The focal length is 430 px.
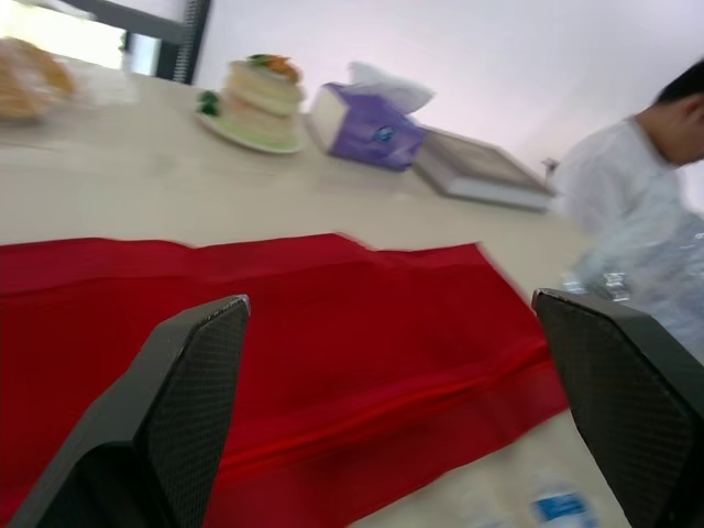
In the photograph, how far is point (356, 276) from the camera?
1.013ft

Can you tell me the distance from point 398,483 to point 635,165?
3.502 feet

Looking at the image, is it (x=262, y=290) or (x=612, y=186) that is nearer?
(x=262, y=290)

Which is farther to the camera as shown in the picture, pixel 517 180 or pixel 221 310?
pixel 517 180

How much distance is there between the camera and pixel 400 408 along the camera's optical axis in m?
0.234

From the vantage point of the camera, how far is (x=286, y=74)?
0.441 meters

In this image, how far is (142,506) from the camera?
5.9cm

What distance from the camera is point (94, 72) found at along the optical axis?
0.421m

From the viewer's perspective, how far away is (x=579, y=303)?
85 millimetres

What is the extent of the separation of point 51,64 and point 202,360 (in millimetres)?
366

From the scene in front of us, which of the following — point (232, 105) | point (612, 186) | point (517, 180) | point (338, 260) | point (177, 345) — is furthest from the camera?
point (612, 186)

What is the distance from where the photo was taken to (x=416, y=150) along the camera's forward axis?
0.581 metres

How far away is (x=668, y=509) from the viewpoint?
6.3cm

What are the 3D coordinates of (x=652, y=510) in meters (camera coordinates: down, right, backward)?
(0.036, 0.045, -0.066)

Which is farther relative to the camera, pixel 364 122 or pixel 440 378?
pixel 364 122

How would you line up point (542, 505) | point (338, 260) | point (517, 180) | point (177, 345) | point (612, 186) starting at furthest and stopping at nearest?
point (612, 186), point (517, 180), point (338, 260), point (542, 505), point (177, 345)

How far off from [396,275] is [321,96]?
338mm

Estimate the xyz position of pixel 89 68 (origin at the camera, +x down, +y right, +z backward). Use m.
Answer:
(-0.196, -0.261, -0.424)

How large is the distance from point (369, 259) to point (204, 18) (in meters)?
0.565

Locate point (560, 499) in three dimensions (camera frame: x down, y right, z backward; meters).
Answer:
(0.118, 0.105, -0.222)

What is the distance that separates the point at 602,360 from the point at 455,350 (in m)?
0.228

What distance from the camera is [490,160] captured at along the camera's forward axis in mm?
721

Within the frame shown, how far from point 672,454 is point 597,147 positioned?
45.89 inches
